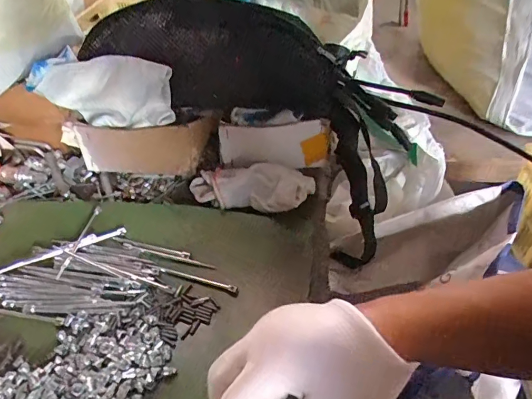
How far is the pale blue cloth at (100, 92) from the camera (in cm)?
42.1
